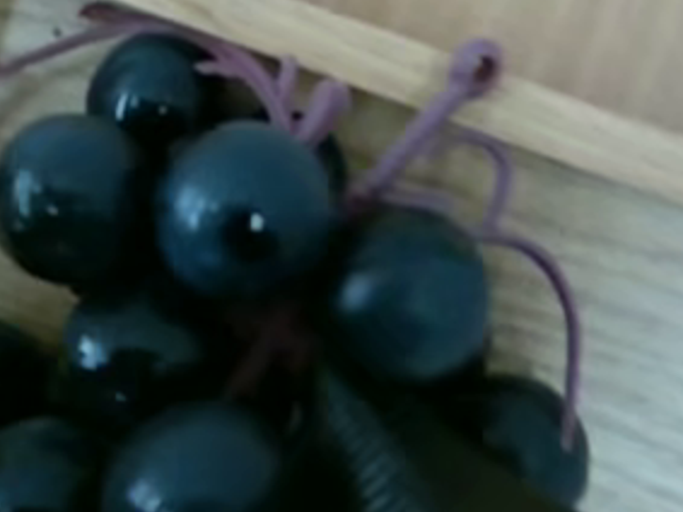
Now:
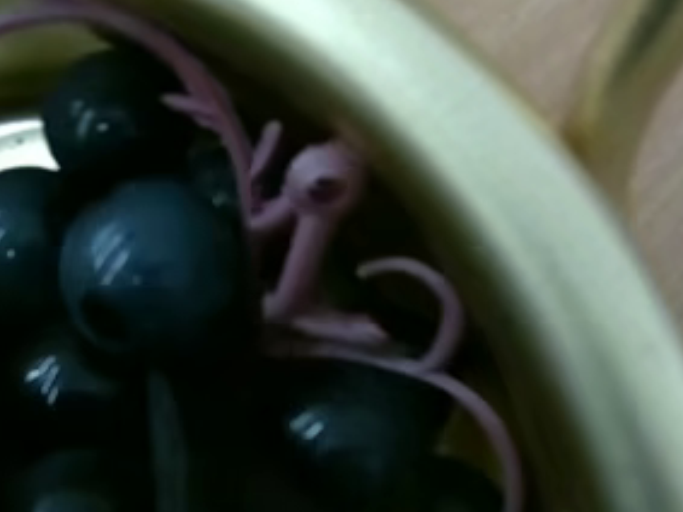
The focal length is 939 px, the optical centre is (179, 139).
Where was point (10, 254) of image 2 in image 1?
moved
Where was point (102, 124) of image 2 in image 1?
moved
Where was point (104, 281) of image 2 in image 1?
moved
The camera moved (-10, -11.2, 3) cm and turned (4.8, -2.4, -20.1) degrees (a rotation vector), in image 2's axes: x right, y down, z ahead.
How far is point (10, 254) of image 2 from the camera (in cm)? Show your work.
Match in image 1: it moved, so can't triangulate
Depth by eye ≈ 11.4 cm
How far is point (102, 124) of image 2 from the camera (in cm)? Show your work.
Match in image 1: it moved, so can't triangulate
Depth by eye ≈ 11.4 cm
